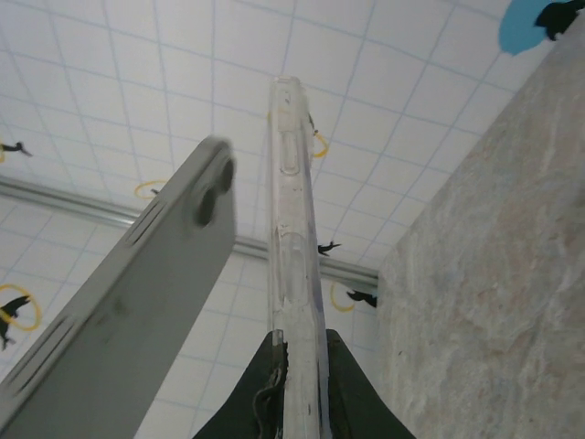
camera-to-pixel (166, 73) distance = 501 mm
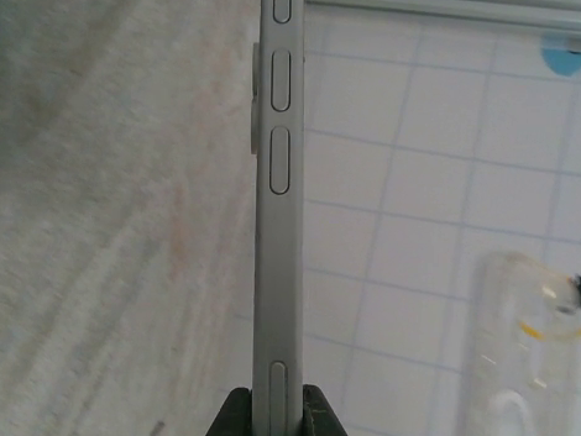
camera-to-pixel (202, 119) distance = 275 mm
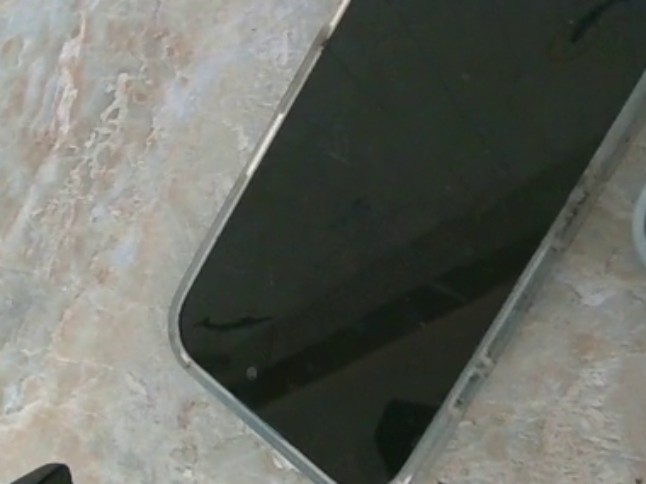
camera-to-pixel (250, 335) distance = 160 mm
